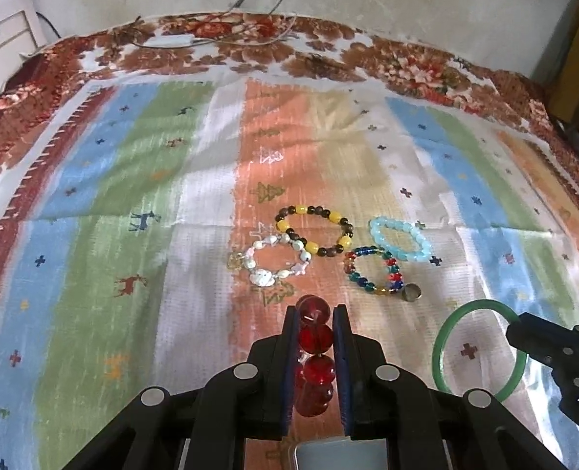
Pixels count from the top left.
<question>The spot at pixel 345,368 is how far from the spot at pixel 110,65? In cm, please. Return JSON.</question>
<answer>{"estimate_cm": 85.8}</answer>
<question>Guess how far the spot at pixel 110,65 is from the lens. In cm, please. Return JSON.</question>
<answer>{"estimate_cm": 59.2}</answer>
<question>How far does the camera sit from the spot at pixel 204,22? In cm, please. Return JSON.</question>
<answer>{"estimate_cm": 72.5}</answer>
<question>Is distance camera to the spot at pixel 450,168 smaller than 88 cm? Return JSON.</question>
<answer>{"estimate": true}</answer>
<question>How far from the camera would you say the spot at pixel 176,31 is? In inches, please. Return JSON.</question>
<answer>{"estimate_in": 27.6}</answer>
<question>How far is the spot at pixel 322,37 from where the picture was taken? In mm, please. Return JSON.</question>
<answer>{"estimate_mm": 751}</answer>
